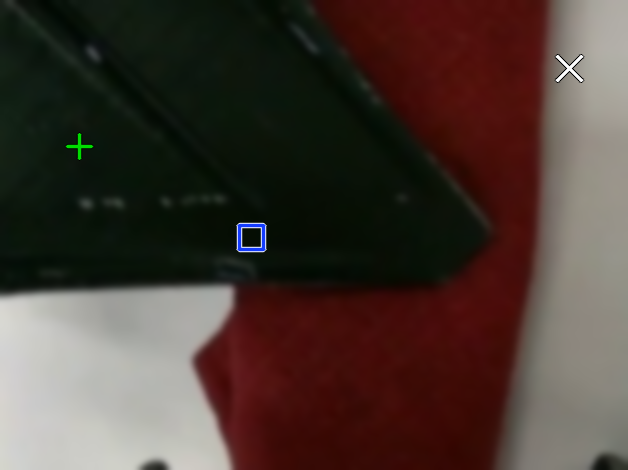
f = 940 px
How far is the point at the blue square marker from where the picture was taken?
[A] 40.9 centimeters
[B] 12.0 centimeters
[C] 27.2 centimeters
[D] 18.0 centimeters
[B] 12.0 centimeters
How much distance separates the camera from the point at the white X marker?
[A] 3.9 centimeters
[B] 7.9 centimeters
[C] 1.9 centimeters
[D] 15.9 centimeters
[D] 15.9 centimeters
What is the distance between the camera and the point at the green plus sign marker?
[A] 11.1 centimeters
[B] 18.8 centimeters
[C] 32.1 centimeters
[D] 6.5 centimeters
[A] 11.1 centimeters
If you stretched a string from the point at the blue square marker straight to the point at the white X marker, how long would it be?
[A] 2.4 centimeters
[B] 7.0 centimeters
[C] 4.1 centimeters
[B] 7.0 centimeters
